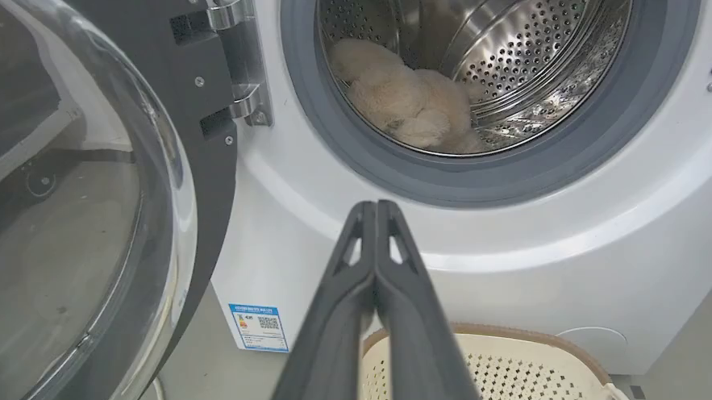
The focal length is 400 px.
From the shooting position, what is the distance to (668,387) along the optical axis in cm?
55.1

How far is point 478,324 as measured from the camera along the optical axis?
0.490 meters

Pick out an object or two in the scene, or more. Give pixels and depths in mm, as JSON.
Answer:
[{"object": "plush", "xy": [405, 102], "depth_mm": 532}]

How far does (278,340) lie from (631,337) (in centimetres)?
48.7

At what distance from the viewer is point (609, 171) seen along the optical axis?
14.52 inches

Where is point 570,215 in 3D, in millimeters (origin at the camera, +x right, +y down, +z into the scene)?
(228, 18, 404)

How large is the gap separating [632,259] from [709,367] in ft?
1.197

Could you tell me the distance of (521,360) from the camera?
0.490 meters

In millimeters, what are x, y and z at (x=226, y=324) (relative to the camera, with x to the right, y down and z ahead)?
(-221, 212, 690)

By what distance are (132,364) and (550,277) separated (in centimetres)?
40.3

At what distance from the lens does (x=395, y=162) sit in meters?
0.436

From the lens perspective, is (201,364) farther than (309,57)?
Yes

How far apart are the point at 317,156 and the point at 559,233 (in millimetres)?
277

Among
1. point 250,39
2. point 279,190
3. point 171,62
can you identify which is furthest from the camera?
point 279,190

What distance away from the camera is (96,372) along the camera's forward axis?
0.876 ft

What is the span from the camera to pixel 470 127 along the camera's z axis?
0.613 meters

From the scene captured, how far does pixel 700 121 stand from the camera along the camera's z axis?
32.2 centimetres

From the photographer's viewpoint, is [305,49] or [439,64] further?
[439,64]
